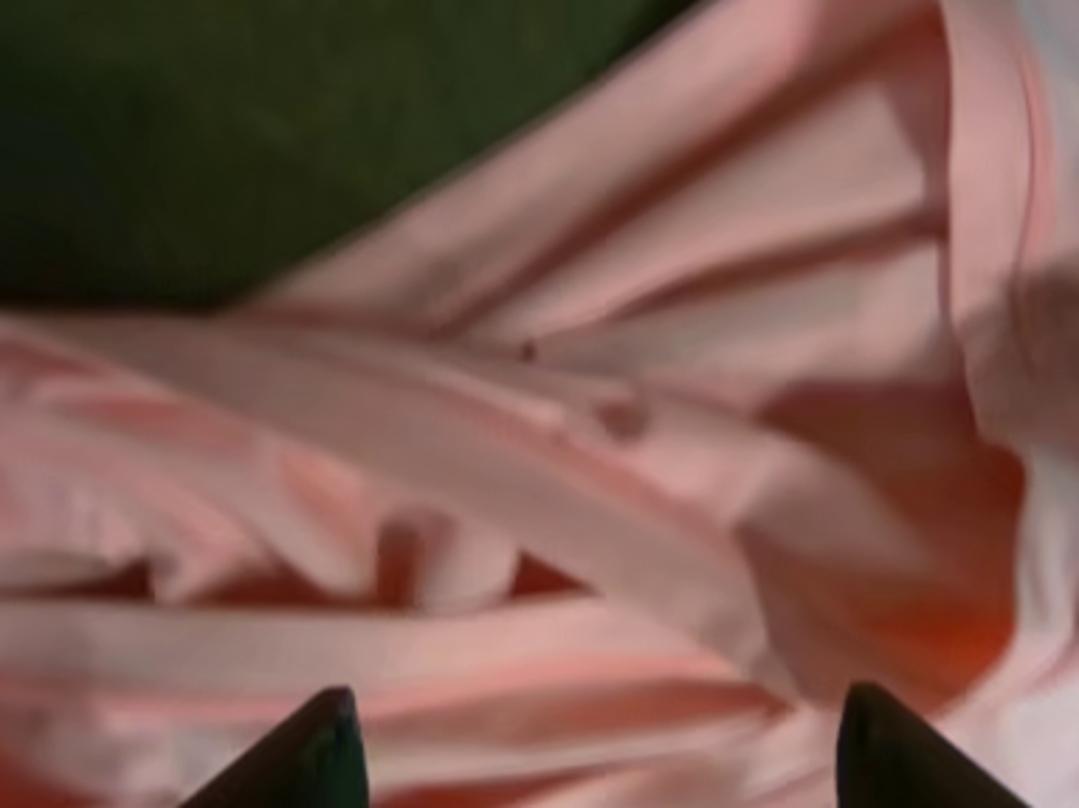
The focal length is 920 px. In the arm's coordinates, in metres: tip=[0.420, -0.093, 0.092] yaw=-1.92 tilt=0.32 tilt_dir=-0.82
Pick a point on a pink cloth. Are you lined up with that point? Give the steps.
Pink cloth: at (928, 364)
Where the gripper would land: (542, 515)
Offset right in the picture ~ 0.082 m
Offset up in the picture ~ 0.026 m
Picture right, in the arm's axes = (cos(yaw), sin(yaw)) = (cos(-1.92), sin(-1.92)) = (-0.342, -0.940)
Picture up, in the arm's axes = (-sin(yaw), cos(yaw)) = (0.940, -0.342)
Move = offset right * picture right + offset up * picture up = 0.082 * (-0.342, -0.940) + 0.026 * (0.940, -0.342) = (-0.004, -0.086) m
Target = tip + move = (0.420, -0.093) + (-0.004, -0.086) = (0.416, -0.179) m
Distance to move = sqrt((-0.004)**2 + (-0.086)**2) = 0.086 m
Lined up (within 0.02 m)? 0.086 >= 0.02, so no
